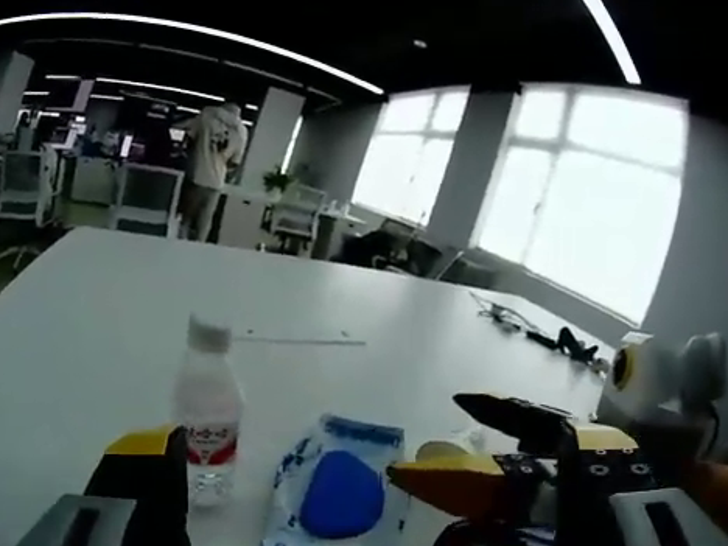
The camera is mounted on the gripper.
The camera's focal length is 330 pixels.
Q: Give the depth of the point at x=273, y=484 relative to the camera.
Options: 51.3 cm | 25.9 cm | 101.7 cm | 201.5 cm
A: 25.9 cm
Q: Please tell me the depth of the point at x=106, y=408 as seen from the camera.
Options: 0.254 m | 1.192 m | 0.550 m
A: 0.254 m
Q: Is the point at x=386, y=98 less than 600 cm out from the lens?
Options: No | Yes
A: Yes
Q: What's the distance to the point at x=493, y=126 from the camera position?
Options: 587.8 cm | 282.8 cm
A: 282.8 cm
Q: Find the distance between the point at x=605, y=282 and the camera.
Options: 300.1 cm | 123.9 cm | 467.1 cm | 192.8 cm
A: 192.8 cm
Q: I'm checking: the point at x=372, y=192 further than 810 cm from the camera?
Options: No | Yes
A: No
